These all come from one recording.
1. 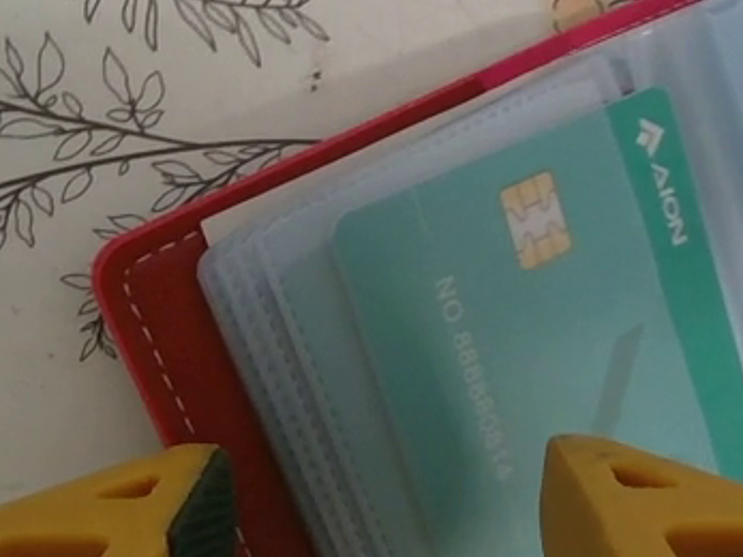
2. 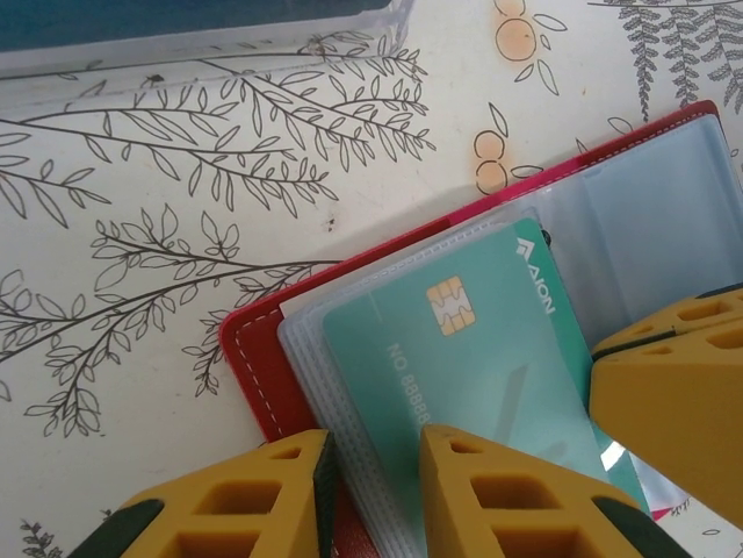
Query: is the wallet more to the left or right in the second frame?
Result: Right
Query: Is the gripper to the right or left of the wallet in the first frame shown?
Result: Left
